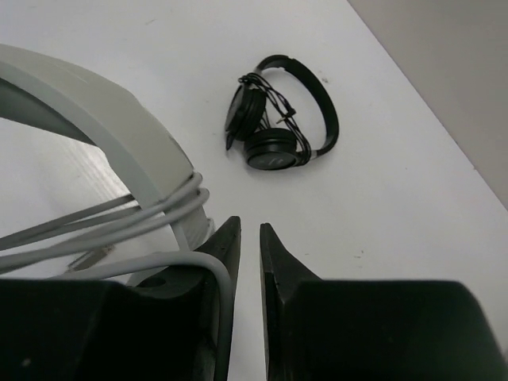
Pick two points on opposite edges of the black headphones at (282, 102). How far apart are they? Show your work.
Real size ≈ 16.1 cm
Endpoints: (282, 55), (282, 168)
Size in pixels = 168 − 55 = 113 px
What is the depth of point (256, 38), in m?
0.462
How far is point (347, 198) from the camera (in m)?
0.460
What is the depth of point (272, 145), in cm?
36.9
